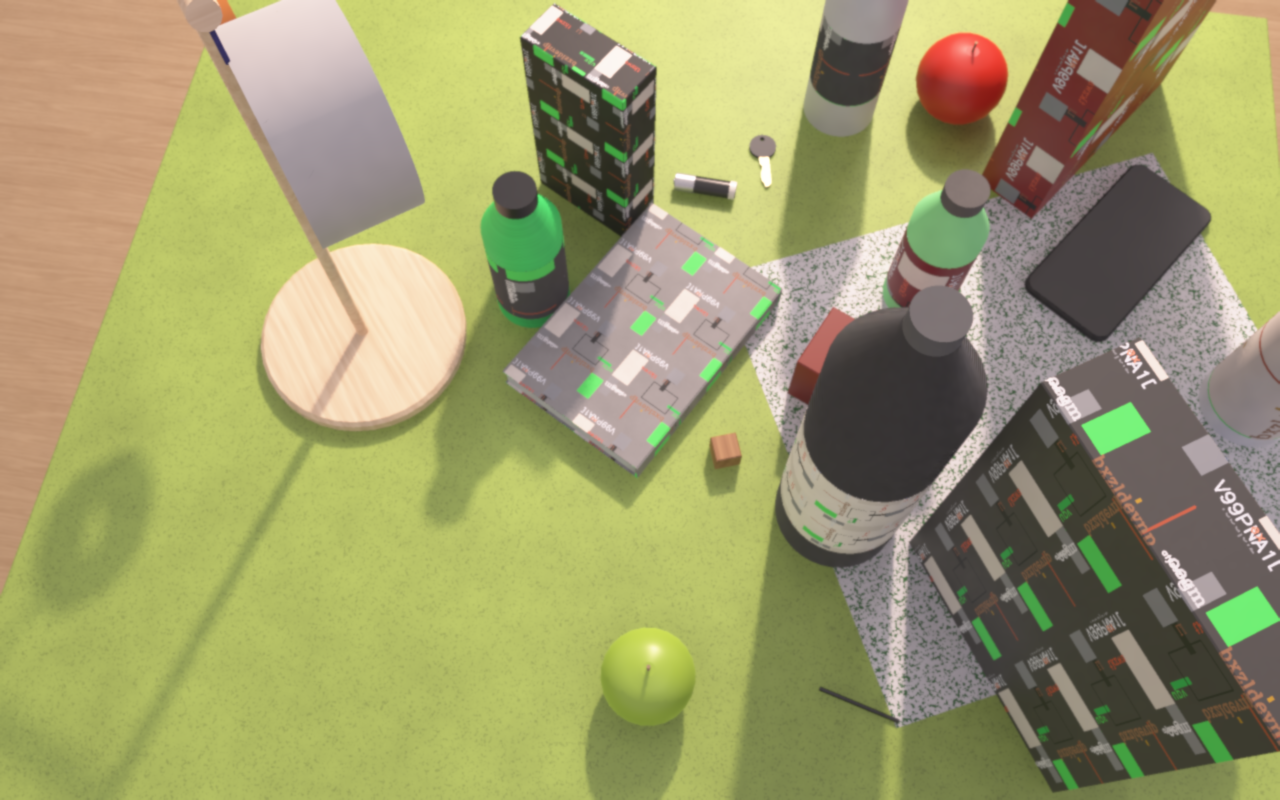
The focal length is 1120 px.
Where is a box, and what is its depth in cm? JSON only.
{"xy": [591, 118], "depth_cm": 78.4}
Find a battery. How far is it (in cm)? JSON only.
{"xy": [705, 185], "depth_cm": 90.7}
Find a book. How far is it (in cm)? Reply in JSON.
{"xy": [643, 338], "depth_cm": 84.6}
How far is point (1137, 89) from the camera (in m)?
0.867
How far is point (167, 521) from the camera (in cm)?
81.3
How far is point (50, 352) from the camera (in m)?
1.581
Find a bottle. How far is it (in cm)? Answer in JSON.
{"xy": [525, 251], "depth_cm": 77.2}
